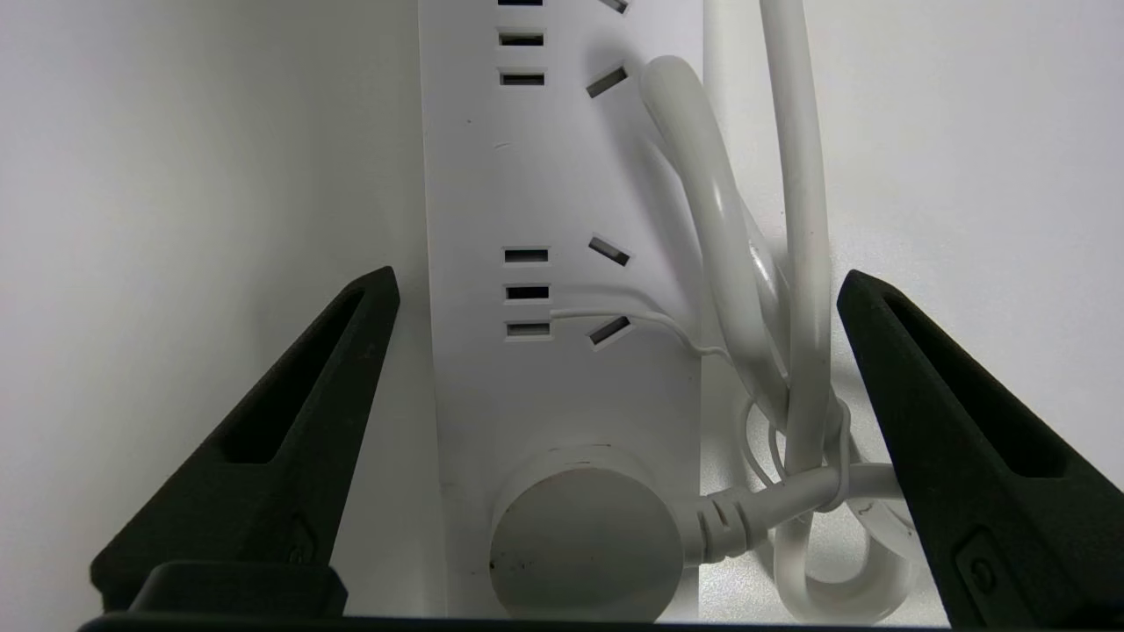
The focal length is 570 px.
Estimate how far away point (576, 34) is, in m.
0.106
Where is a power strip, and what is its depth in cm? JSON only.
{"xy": [556, 204], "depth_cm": 10.7}
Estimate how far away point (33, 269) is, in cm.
13.3
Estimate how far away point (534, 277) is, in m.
0.107
